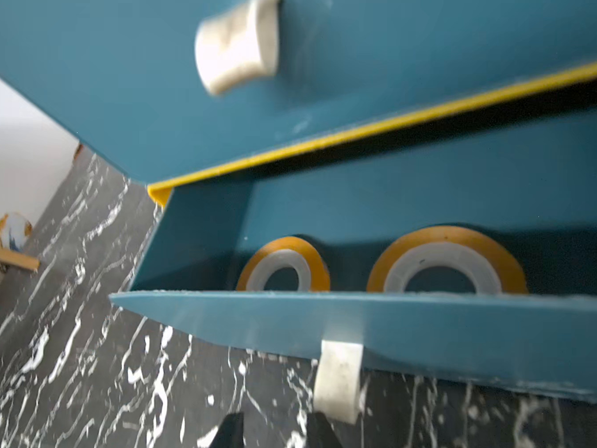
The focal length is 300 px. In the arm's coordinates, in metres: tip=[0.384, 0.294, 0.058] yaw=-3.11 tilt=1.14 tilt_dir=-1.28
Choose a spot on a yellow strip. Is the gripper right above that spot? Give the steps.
Yellow strip: pixel (567, 80)
Going straight down, the gripper lands at: (329, 441)
Error right in the picture ≈ 0.090 m
Error up in the picture ≈ 0.050 m
Picture right, in the arm's axes = (cos(yaw), sin(yaw)) = (cos(-3.11), sin(-3.11)) = (-1.000, -0.032)
Picture up, in the arm's axes = (-sin(yaw), cos(yaw)) = (0.032, -1.000)
Move = error right * picture right + error up * picture up = 0.090 * (-1.000, -0.032) + 0.050 * (0.032, -1.000) = (-0.088, -0.053) m
New position = tip + move = (0.384, 0.294) + (-0.088, -0.053) = (0.296, 0.241) m
Distance to move = sqrt((-0.088)^2 + (-0.053)^2) = 0.103 m
Lined up (within 0.02 m)? 0.103 >= 0.02, so no
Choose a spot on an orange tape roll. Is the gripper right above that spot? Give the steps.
Orange tape roll: pixel (289, 251)
Going straight down, the gripper lands at: (329, 441)
Error right in the picture ≈ -0.007 m
Error up in the picture ≈ 0.084 m
Picture right, in the arm's axes = (cos(yaw), sin(yaw)) = (cos(-3.11), sin(-3.11)) = (-1.000, -0.032)
Picture up, in the arm's axes = (-sin(yaw), cos(yaw)) = (0.032, -1.000)
Move = error right * picture right + error up * picture up = -0.007 * (-1.000, -0.032) + 0.084 * (0.032, -1.000) = (0.010, -0.084) m
New position = tip + move = (0.384, 0.294) + (0.010, -0.084) = (0.394, 0.210) m
Distance to move = sqrt(0.010^2 + (-0.084)^2) = 0.085 m
Lined up (within 0.02 m)? 0.085 >= 0.02, so no
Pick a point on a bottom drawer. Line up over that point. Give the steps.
Bottom drawer: pixel (581, 181)
Going straight down, the gripper lands at: (329, 441)
Error right in the picture ≈ 0.116 m
Error up in the picture ≈ 0.076 m
Picture right, in the arm's axes = (cos(yaw), sin(yaw)) = (cos(-3.11), sin(-3.11)) = (-1.000, -0.032)
Picture up, in the arm's axes = (-sin(yaw), cos(yaw)) = (0.032, -1.000)
Move = error right * picture right + error up * picture up = 0.116 * (-1.000, -0.032) + 0.076 * (0.032, -1.000) = (-0.114, -0.080) m
New position = tip + move = (0.384, 0.294) + (-0.114, -0.080) = (0.270, 0.214) m
Distance to move = sqrt((-0.114)^2 + (-0.080)^2) = 0.139 m
Already lined up (within 0.02 m)? 0.139 >= 0.02, so no
